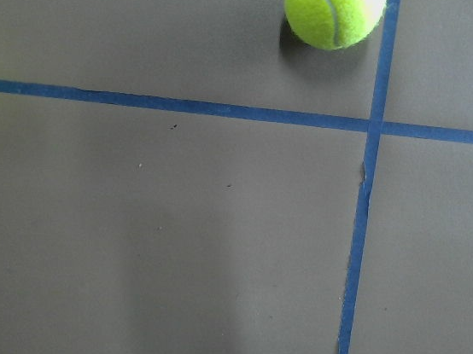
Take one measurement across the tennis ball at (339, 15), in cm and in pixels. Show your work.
Actual span ≈ 6.6 cm
Edge pixels: (285, 15), (383, 15)
Apparent span = 383 − 285 = 98 px
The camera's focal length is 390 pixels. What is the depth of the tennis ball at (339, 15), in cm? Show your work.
Distance = focal length × actual span / apparent span = 390 × 6.6 / 98 = 26.3 cm
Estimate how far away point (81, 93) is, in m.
0.320
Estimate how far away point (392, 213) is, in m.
0.319
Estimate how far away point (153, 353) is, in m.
0.339
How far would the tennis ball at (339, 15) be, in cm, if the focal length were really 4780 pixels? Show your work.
Distance = focal length × actual span / apparent span = 4780 × 6.6 / 98 = 321.9 cm
